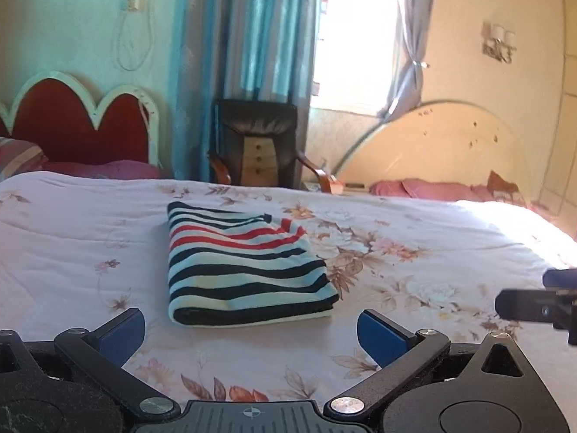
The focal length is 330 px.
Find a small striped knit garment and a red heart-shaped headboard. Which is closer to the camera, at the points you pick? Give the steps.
Small striped knit garment: pixel (246, 270), depth: about 42.4 cm
Red heart-shaped headboard: pixel (78, 127), depth: about 171.2 cm
Depths: 42.4 < 171.2
Closer to the camera: small striped knit garment
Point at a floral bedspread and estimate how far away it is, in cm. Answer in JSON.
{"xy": [35, 254], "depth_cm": 45.6}
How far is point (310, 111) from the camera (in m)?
1.902
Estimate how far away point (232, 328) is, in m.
0.391
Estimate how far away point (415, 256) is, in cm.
58.9
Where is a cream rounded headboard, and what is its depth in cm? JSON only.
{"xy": [440, 149], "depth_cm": 195.8}
